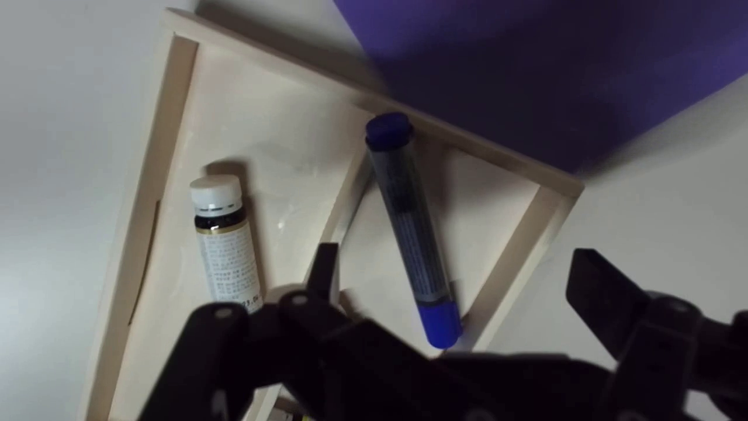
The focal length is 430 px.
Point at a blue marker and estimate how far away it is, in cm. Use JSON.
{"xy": [412, 228], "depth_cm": 17.8}
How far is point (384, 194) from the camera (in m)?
0.171
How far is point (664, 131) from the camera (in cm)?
20.2
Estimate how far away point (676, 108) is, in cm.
19.8
